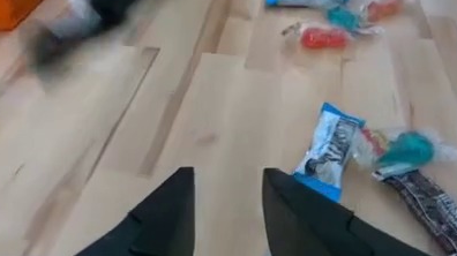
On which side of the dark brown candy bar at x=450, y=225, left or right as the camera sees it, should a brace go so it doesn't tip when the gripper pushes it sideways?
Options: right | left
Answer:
right
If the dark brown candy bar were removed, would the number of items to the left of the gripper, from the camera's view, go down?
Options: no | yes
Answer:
no
